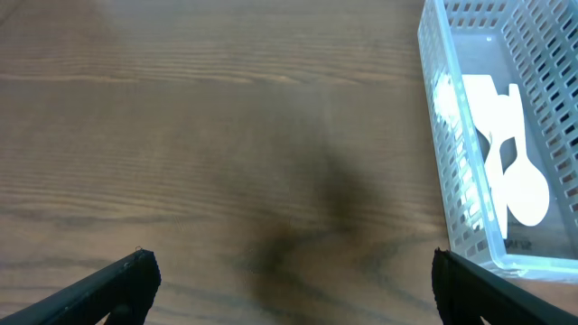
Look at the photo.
Prompt: farther from camera: pixel (44, 100) than the spoon @ (523, 190)?
Response: Yes

Prompt: farther from camera: pixel (264, 150) than the white basket @ (449, 162)?
Response: Yes

Prompt: farther from camera: pixel (35, 190) than pixel (251, 48)?
Response: No

Prompt: what depth is pixel (274, 199) at
Response: 28.9 centimeters

Prompt: Is distance camera to pixel (332, 181) smaller than 10 centimeters?
Response: No

Prompt: Distance of pixel (488, 154) from the lens?
Response: 29.4 centimeters

